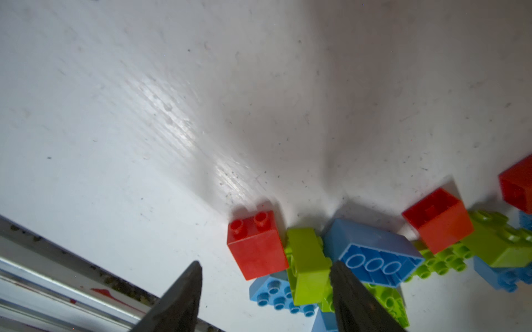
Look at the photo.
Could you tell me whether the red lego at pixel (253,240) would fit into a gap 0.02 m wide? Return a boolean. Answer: false
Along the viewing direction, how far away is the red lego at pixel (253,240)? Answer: 0.114 m
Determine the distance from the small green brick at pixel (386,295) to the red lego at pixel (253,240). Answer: 0.130 m
